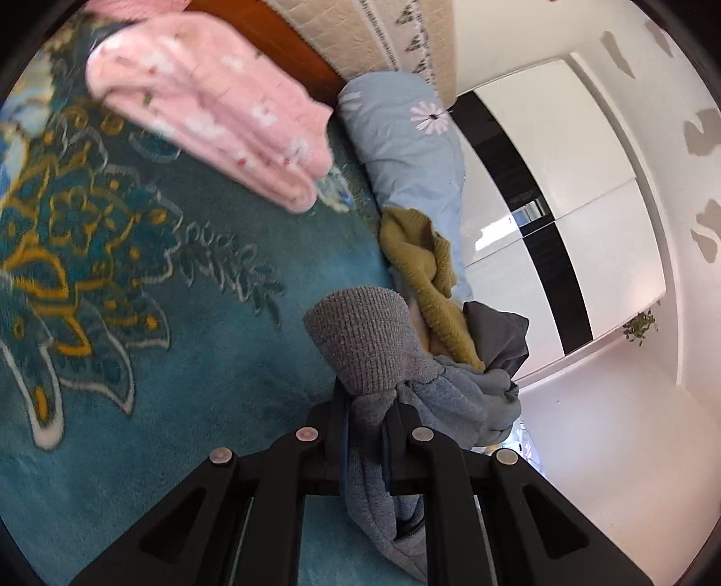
Could you check which is nearer to the camera, point (345, 243) or point (203, 378)?
Point (203, 378)
What's the depth to point (194, 336)? Report lengths in cm.
Approximately 13.1 cm
So is point (139, 208) further from the camera than 30 cm, would you say?
No
Checking: how far is point (517, 244) from my camera right now? Report lengths in cm.
Approximately 161.3 cm
From the viewpoint of this shot, is point (552, 391) under 100 cm away?
No
